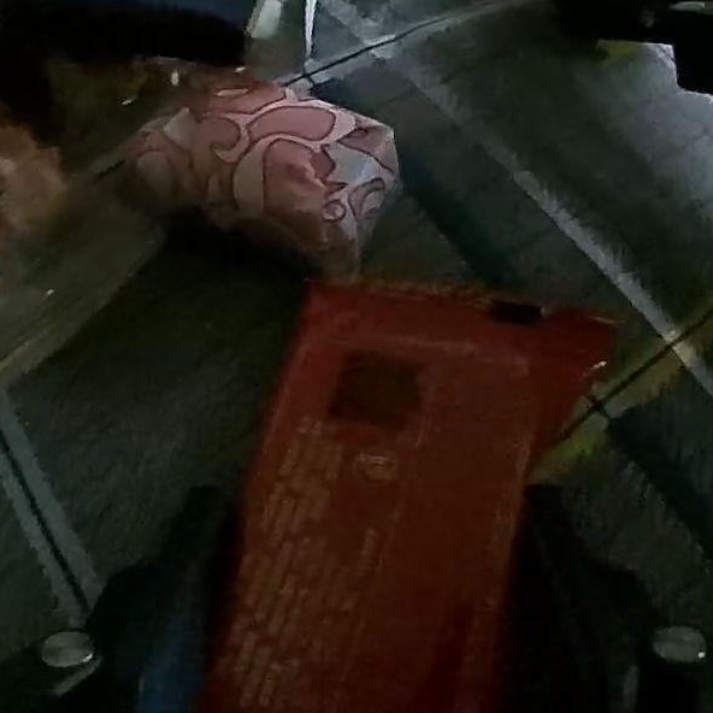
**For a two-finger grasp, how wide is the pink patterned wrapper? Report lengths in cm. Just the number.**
3.2

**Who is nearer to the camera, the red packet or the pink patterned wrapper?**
red packet

